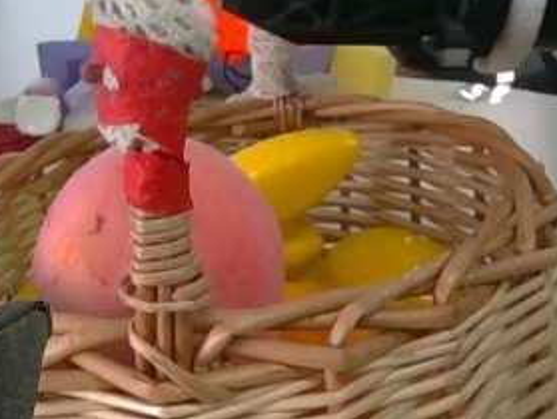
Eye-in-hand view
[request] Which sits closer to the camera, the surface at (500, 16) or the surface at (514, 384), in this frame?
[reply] the surface at (514, 384)
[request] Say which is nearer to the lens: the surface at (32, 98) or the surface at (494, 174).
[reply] the surface at (494, 174)
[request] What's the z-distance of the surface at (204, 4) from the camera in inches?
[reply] 5.8 in
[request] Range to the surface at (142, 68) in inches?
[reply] 5.6 in
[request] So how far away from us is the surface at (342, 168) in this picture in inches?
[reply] 11.3 in
